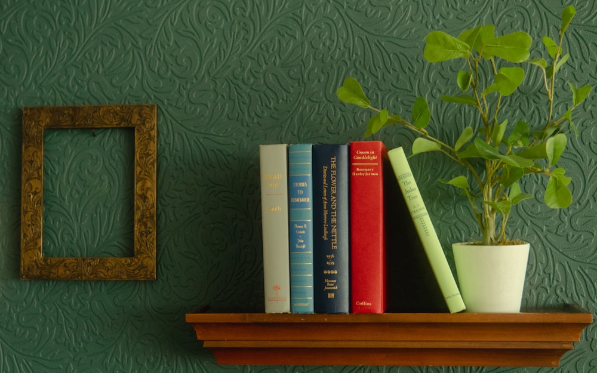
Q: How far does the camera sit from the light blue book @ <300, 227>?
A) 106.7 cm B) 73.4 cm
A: A
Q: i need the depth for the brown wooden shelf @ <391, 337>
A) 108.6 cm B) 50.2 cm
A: A
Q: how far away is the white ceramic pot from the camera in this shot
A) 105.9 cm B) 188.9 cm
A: A
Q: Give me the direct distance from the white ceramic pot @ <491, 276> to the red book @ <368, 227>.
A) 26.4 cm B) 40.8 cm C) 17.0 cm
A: C
